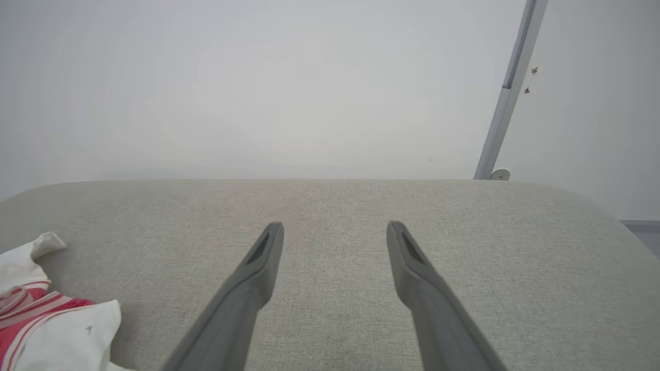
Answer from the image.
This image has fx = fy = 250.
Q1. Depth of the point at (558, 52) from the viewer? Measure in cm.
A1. about 44.6 centimeters

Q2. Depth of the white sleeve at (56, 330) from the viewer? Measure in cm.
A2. about 17.7 centimeters

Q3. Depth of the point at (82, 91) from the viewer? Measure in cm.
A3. about 50.9 centimeters

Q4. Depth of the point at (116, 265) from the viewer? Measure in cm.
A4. about 29.3 centimeters

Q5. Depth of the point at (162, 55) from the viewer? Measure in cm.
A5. about 46.1 centimeters

